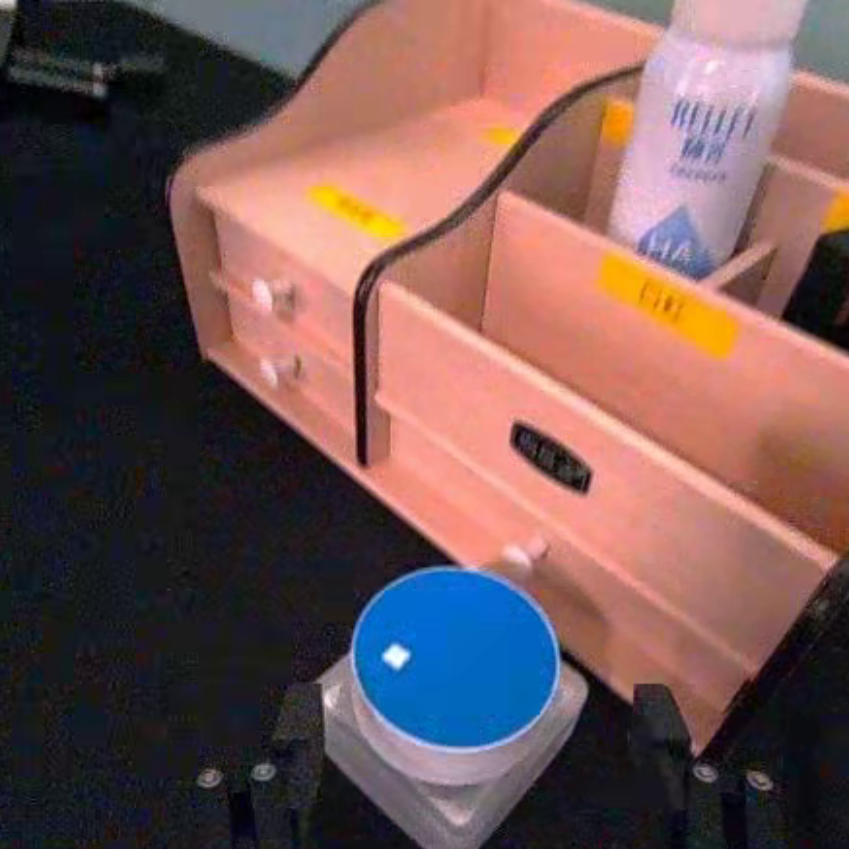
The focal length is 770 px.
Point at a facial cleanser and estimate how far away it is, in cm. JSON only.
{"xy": [712, 127], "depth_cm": 22.1}
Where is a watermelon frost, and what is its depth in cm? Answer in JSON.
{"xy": [451, 671], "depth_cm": 19.2}
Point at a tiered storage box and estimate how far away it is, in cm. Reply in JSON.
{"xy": [663, 426], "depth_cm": 26.8}
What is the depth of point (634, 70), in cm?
29.4
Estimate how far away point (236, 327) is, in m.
0.354
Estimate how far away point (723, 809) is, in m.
0.132
